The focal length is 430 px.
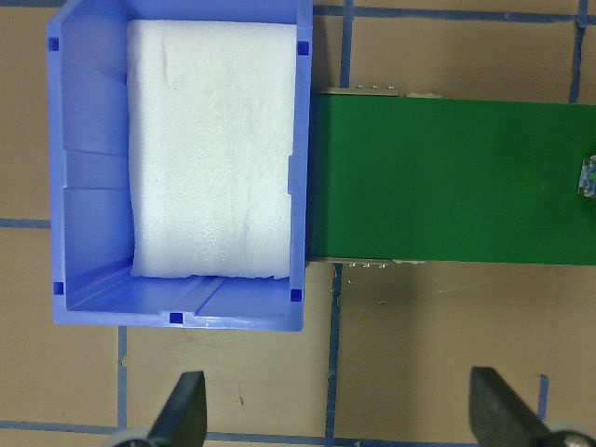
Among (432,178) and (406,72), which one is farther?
(406,72)

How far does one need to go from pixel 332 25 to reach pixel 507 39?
0.186m

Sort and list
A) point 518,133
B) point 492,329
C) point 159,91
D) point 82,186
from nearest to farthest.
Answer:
point 82,186
point 518,133
point 159,91
point 492,329

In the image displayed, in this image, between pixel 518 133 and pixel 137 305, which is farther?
pixel 518 133

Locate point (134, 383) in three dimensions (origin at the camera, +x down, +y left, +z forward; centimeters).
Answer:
(18.2, 19.1, 49.8)

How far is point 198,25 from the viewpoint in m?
0.429

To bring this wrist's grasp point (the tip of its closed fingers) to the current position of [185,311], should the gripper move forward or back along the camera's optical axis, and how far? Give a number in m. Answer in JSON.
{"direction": "forward", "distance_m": 0.185}

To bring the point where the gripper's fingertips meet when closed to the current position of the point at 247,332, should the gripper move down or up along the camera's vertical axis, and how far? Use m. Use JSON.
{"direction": "down", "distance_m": 0.065}

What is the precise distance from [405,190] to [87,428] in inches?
17.81

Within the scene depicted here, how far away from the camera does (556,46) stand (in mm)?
455

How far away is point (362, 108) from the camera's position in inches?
15.58

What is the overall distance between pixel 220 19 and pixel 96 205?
21.9 cm

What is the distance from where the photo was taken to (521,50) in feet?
1.496

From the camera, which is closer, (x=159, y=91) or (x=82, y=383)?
(x=159, y=91)

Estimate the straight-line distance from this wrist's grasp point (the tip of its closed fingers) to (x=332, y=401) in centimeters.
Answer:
36.5

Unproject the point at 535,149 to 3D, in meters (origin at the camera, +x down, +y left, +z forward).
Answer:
(-0.070, -0.217, 0.399)

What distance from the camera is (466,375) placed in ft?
1.604

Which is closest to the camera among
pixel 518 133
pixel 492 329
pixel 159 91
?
pixel 518 133

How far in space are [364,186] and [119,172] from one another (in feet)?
0.790

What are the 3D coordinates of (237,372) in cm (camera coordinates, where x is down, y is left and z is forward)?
(16.8, 7.3, 49.4)

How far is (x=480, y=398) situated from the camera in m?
0.136

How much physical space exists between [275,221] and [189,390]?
317 millimetres

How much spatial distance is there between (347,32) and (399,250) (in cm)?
23.9

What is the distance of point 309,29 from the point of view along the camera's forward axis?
324 mm

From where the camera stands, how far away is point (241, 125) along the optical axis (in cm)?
43.5

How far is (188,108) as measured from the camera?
435mm

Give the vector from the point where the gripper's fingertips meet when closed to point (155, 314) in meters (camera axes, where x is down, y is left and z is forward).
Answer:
(0.014, 0.129, 0.187)
